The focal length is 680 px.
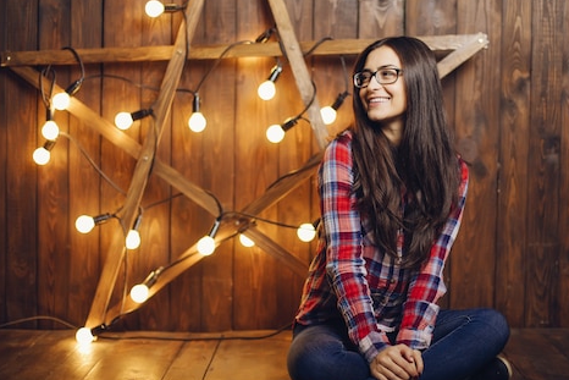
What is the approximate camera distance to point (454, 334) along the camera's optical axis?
1.72 m

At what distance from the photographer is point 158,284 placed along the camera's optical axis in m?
2.26

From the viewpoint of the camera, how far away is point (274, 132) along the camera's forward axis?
2.19 metres

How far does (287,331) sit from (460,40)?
1152 mm

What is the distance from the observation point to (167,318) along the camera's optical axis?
2.41m

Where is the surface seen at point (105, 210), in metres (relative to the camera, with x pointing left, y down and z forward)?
(0.62, 0.07, 2.39)

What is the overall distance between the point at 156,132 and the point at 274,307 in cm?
72

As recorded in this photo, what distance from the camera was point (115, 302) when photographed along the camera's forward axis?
242 centimetres

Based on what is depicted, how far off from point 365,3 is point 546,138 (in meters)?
0.79

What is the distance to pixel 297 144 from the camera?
2356 millimetres

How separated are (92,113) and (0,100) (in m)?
0.39

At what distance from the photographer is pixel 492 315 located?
1.78m

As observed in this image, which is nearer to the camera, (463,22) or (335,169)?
(335,169)

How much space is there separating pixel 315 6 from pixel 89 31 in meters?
0.78

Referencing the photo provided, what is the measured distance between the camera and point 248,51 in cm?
224

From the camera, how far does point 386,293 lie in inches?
71.4

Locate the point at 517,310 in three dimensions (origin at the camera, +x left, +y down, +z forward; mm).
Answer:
(-822, 428, 2372)

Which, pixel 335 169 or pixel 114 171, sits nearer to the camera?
pixel 335 169

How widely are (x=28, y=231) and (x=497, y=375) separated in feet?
5.34

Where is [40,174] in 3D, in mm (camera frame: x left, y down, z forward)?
(843, -56, 2402)

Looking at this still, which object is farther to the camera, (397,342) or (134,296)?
(134,296)
